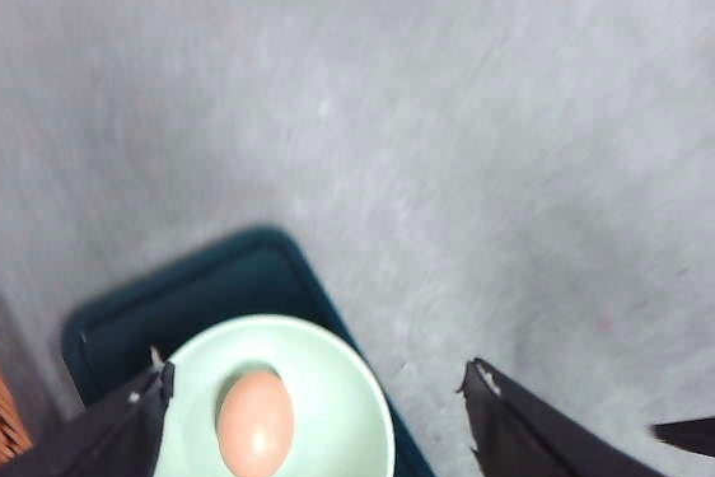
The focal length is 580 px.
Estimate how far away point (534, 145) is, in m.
0.49
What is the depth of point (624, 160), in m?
0.50
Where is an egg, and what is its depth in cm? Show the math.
Location: (255, 419)
Edges: (218, 426), (293, 426)
Span in pixels = 293 - 218 = 75 px
Real span ≈ 4.5 cm
Depth = focal length · real span / span in pixels = 580 · 4.5 / 75 = 34.8 cm
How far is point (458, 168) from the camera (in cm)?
47.1
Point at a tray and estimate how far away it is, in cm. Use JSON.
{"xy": [252, 272], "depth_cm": 40.1}
